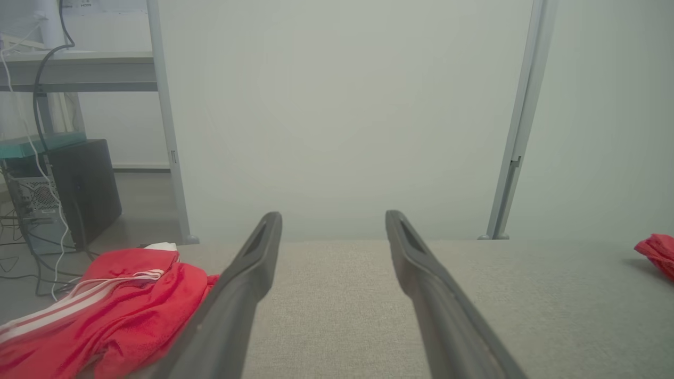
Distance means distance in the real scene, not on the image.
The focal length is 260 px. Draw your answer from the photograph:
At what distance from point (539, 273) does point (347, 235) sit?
50.7 centimetres

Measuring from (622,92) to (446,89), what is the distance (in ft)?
1.755

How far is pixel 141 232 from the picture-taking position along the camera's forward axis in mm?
1377

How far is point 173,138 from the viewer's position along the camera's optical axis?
2.311 ft

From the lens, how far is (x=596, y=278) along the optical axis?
15.28 inches

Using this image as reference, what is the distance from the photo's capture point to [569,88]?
72.0 centimetres

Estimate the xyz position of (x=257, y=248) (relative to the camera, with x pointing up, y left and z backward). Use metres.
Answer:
(-0.018, 0.025, -0.081)

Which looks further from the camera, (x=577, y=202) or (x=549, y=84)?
(x=577, y=202)

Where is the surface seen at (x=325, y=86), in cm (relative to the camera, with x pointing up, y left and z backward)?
(26.8, 3.1, -68.9)

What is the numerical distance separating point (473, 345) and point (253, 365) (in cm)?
25.8

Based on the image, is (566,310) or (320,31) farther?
(320,31)

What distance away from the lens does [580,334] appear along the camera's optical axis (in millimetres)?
277

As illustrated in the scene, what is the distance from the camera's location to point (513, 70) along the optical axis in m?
0.703

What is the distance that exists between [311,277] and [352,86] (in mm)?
512

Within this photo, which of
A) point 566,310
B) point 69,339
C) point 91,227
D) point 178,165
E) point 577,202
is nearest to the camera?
point 69,339

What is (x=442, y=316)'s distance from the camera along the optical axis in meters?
0.062

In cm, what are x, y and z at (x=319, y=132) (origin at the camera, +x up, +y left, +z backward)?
(15.6, 4.8, -72.2)

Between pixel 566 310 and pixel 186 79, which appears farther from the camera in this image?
pixel 186 79

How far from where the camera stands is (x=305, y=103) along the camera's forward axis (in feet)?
2.293

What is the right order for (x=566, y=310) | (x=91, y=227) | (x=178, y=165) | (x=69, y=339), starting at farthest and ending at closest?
(x=91, y=227) → (x=178, y=165) → (x=566, y=310) → (x=69, y=339)

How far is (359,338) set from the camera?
0.275 m

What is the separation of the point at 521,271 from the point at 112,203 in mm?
1864

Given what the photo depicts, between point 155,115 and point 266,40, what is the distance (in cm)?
229.0
